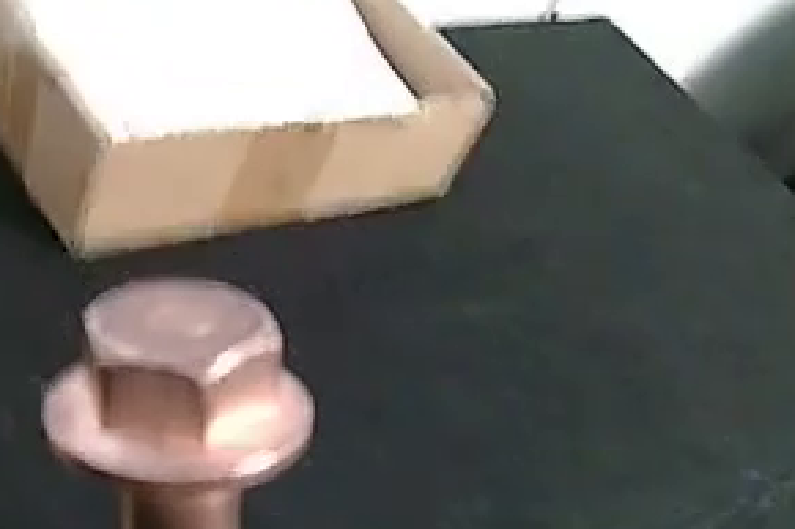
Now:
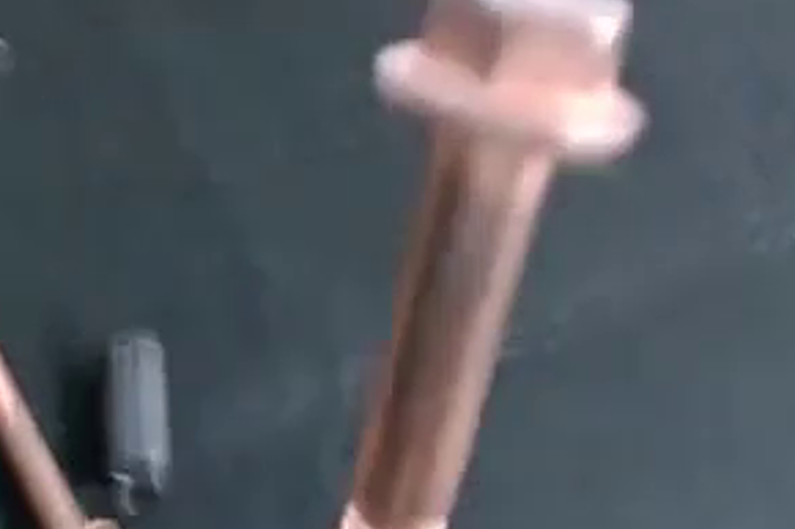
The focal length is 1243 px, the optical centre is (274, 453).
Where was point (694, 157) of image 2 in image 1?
[687, 425]
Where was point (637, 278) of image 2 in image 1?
out of view
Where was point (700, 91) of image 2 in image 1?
[684, 364]
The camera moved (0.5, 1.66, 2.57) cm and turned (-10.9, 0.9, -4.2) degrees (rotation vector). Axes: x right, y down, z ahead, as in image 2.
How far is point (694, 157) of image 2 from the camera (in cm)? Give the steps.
Match in image 1: (687, 425)
Lens distortion: small
Corrected for the turn = (687, 425) rotated by (10.9, -0.9, 4.2) degrees = (683, 216)
Parallax in y = 216 - 157 = 59 px
Pixels from centre = 216 - 453 = -237 px
Depth = (focal length * move down - pixels from centre * move ahead) / parallax = (1243 * 1.66 - (-237) * 2.57) / 59 = (2063.38 - (-609.09)) / 59 = 2672.47 / 59 = 45.3 cm
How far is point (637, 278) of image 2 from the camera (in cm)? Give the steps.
Match in image 1: out of view, so can't triangulate
Depth by eye: about 41.3 cm
